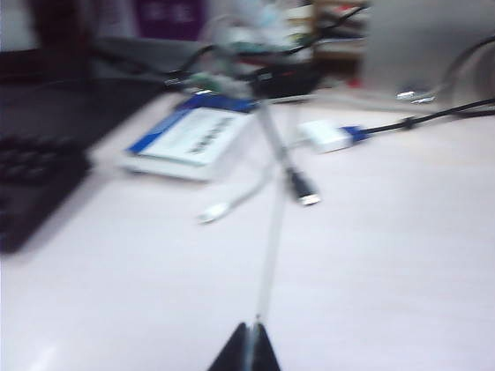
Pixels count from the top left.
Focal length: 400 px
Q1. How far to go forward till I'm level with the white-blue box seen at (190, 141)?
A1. I'd say 34.4 cm.

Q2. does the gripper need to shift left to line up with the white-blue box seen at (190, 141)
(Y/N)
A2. Y.

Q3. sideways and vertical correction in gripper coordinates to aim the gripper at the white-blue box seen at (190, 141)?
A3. It's 10.5 cm to the left and 10.2 cm down in the gripper's frame.

